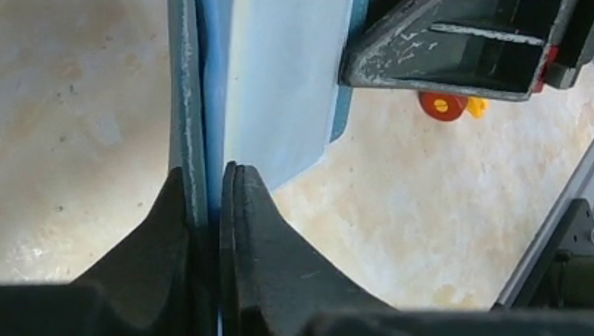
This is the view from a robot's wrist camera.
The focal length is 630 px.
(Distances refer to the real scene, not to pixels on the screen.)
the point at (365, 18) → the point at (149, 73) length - 9.6 cm.
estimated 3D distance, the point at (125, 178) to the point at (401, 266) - 20.3 cm.
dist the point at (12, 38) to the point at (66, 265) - 8.6 cm.
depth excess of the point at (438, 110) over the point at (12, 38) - 21.0 cm.
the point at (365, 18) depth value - 22.7 cm.
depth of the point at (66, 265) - 23.1 cm.
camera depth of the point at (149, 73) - 26.4 cm.
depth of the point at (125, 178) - 25.2 cm.
